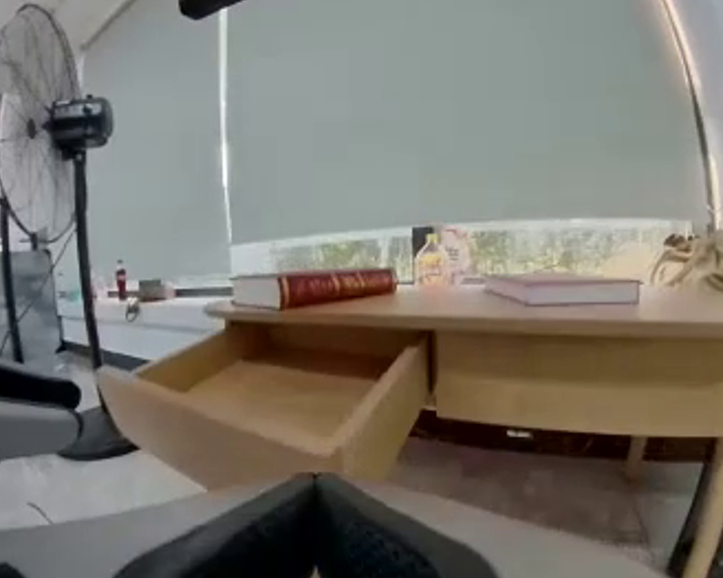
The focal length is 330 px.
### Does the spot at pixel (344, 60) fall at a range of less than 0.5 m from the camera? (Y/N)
N.

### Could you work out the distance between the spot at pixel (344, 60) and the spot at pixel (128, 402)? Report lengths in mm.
Somewhere around 1313 mm.

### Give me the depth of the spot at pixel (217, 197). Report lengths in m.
Depth: 1.457 m.

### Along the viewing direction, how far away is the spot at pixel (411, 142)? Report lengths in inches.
Depth: 43.0 in.

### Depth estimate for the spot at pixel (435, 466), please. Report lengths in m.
About 0.808 m from the camera.

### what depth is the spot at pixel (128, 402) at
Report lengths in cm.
I'd say 34.5 cm.

